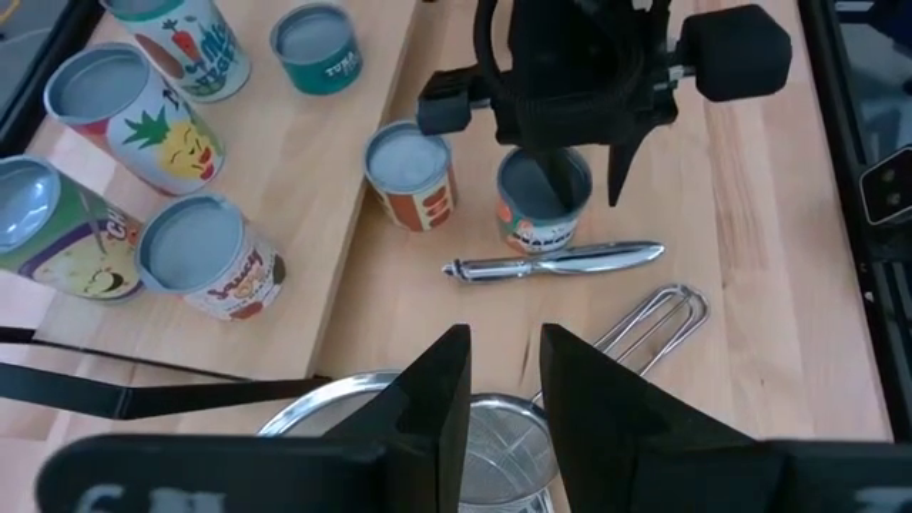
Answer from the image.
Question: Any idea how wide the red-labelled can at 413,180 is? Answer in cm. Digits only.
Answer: 5.9

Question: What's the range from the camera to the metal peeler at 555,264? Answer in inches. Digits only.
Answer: 13.4

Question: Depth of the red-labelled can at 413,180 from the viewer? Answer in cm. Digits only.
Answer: 33.0

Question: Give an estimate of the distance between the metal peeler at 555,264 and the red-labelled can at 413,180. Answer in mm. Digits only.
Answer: 120

